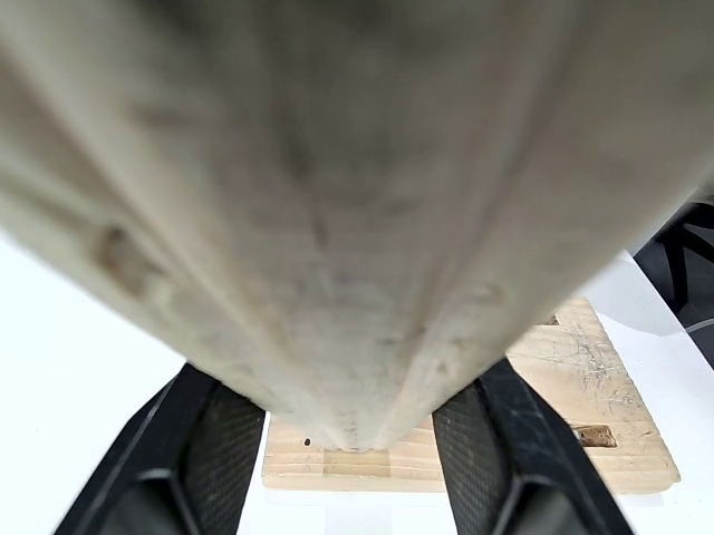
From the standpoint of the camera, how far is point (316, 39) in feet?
0.093

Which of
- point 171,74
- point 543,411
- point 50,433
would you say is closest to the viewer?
point 171,74

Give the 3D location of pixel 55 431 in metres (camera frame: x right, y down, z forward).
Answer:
(-0.181, 0.084, 0.201)

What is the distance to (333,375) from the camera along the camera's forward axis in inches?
2.39

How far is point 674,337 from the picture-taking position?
30.3 cm

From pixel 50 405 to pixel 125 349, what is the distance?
5.1 centimetres

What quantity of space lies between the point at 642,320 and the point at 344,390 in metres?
0.360

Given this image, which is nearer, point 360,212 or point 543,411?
point 360,212

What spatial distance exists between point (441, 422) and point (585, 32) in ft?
0.235

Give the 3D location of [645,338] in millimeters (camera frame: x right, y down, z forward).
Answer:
(253, 41, 297)

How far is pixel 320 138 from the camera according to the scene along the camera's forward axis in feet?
0.106

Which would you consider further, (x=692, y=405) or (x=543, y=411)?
(x=692, y=405)

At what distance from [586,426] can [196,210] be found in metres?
0.228

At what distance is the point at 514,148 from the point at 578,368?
22.3 cm

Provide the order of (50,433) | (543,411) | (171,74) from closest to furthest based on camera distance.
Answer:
(171,74) → (543,411) → (50,433)

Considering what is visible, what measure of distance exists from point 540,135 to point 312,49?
2.2 centimetres

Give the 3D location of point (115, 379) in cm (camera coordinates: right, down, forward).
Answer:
(-15.9, 5.8, 22.4)

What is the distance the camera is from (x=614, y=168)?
3.5cm

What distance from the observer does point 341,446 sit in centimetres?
9.5

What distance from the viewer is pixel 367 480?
157 millimetres

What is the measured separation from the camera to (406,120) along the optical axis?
32 millimetres

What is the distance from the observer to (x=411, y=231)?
3.8 cm

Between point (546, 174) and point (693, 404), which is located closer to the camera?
point (546, 174)
